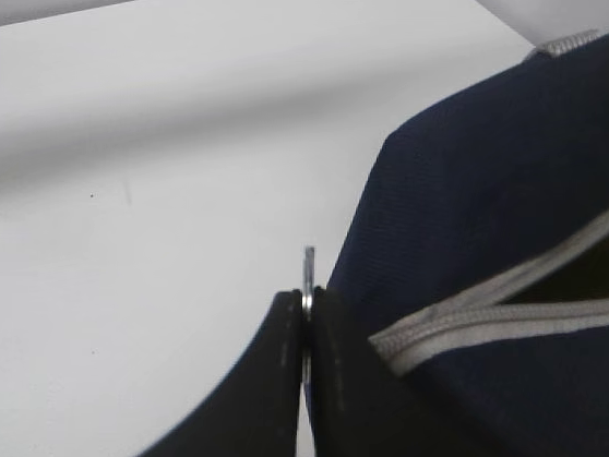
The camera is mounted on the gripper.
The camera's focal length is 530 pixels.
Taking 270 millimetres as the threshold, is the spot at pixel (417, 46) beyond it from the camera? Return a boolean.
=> true
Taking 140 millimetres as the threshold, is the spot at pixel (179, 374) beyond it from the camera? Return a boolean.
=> true
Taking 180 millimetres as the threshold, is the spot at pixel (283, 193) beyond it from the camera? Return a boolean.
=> true
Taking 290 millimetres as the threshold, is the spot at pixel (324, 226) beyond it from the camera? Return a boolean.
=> true
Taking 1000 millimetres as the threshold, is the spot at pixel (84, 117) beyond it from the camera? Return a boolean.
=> false
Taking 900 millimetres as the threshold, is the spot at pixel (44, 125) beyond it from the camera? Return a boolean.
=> false
